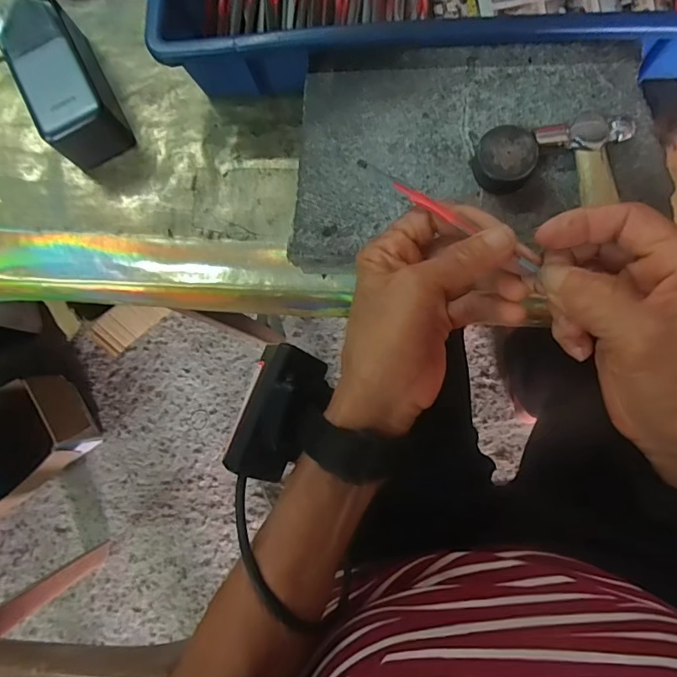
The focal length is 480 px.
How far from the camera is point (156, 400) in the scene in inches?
36.87

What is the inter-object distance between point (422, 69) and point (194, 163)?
7.71 inches

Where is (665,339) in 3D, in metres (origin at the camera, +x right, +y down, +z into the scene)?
(0.127, 0.001, 0.182)

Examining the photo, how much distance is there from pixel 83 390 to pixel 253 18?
0.834 meters

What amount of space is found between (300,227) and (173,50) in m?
0.150

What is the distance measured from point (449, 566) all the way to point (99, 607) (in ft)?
2.821

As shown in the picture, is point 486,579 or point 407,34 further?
point 407,34

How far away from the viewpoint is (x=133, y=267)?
0.404 metres

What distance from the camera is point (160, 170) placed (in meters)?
0.402

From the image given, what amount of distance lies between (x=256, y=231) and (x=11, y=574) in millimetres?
916

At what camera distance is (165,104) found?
0.410 metres

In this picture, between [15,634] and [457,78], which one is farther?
[15,634]

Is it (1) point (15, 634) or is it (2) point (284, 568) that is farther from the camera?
(1) point (15, 634)

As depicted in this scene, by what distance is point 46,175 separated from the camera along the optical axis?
413 millimetres

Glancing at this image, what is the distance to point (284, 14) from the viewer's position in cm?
37.3

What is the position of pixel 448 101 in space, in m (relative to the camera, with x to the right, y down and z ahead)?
(0.076, -0.162, 0.323)

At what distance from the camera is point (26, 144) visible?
0.419m

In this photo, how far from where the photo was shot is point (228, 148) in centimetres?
39.9

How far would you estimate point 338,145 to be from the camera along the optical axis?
32.9 centimetres

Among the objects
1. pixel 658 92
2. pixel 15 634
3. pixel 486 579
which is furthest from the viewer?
pixel 15 634

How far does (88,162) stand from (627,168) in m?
0.403

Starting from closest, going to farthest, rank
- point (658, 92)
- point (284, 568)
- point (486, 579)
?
point (284, 568) → point (486, 579) → point (658, 92)

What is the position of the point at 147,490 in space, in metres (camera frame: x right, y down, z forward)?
(-0.355, 0.283, 0.911)
